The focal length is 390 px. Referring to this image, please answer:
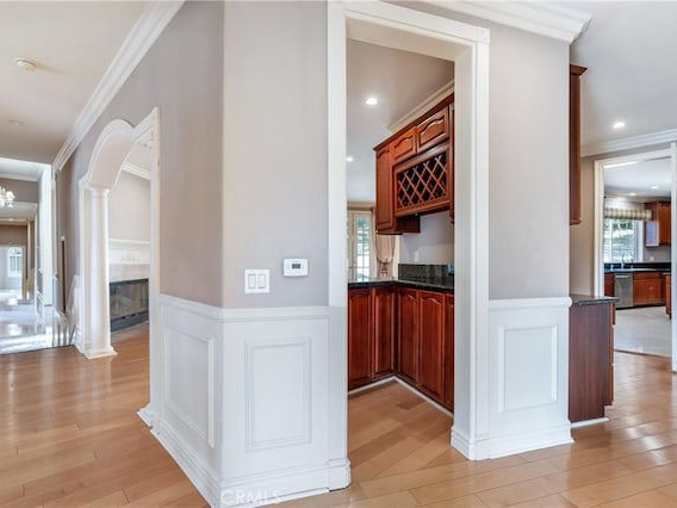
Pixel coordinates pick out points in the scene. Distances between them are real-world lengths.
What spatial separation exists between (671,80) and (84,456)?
208 inches

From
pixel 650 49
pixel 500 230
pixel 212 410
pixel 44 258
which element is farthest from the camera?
pixel 44 258

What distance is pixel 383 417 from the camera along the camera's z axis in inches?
113

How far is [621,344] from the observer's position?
17.9 feet

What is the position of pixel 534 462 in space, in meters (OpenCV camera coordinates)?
(1.14, 1.22, 2.31)

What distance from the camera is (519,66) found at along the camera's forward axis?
2.47 metres

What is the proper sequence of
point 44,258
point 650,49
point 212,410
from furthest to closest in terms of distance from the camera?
point 44,258, point 650,49, point 212,410

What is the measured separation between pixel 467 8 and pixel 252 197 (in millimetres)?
1705

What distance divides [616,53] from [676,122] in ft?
7.30

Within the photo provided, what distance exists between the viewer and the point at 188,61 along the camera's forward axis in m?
2.21

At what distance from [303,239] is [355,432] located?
149 cm

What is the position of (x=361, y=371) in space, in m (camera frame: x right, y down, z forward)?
(0.20, 1.02, 3.41)

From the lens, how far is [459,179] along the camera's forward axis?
2.46 m

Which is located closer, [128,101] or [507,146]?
[507,146]

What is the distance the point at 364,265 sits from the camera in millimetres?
11274

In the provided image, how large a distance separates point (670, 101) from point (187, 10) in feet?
14.4

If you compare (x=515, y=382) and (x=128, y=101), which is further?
(x=128, y=101)

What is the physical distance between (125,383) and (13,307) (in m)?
10.1

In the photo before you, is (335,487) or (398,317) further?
(398,317)

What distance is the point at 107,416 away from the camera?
290 cm

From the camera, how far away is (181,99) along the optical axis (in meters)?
2.30

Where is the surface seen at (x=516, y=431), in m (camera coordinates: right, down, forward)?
(1.10, 1.10, 2.45)

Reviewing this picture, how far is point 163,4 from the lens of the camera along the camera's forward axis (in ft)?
7.77
